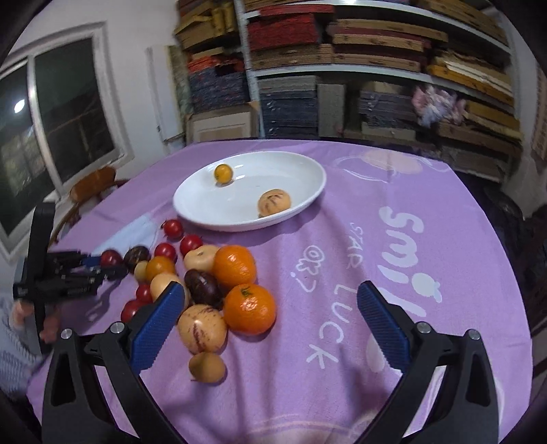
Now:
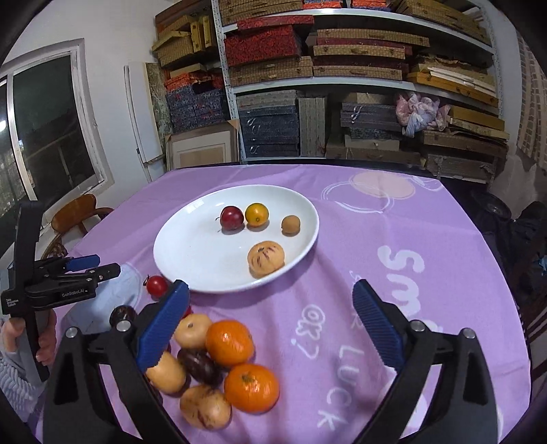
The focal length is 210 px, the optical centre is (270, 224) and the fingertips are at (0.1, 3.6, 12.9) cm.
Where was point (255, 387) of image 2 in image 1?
[252, 303]
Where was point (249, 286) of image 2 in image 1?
[255, 222]
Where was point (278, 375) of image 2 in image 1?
[276, 302]
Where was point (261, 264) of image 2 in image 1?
[269, 209]
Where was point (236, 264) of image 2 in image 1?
[247, 209]
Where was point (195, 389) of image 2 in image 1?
[196, 306]
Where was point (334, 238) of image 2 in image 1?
[339, 196]
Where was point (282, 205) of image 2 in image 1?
[293, 165]
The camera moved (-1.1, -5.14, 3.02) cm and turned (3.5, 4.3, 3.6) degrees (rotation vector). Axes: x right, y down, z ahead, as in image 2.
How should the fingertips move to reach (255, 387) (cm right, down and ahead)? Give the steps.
Match in image 1: (252, 303)
Lens distortion: too large to triangulate
Estimated depth ~ 12.6 cm
Right of the camera ~ -1.2 cm
Down from the camera ~ 12.6 cm
From the fingertips = (right, down, depth) - fingertips = (-1.2, 12.6, 12.6) - (0.1, 3.6, 12.9) = (-1.3, 9.0, -0.3) cm
Between the fingers? no
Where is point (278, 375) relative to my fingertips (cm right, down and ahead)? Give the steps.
Match in image 1: (276, 302)
Lens distortion: too large to triangulate
Estimated depth ~ 15.8 cm
Right of the camera ~ 0.8 cm
Down from the camera ~ 14.0 cm
From the fingertips = (right, down, depth) - fingertips = (0.8, 14.0, 15.8) - (0.1, 3.6, 12.9) = (0.7, 10.4, 2.9) cm
Between the fingers? no
